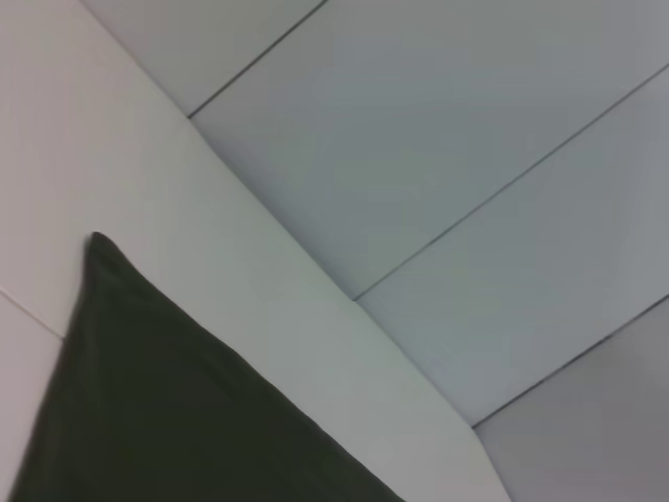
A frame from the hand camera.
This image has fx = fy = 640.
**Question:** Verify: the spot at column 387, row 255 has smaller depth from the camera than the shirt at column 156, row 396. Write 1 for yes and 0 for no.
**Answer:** 0

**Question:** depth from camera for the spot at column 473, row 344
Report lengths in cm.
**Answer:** Approximately 111 cm.

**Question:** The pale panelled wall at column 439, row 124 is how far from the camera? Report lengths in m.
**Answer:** Approximately 0.95 m.

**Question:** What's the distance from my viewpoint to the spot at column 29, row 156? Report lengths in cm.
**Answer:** Approximately 42 cm.

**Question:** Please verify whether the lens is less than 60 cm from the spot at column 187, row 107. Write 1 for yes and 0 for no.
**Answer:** 0

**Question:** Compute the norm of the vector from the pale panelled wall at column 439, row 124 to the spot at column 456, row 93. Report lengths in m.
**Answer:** Approximately 0.05 m.

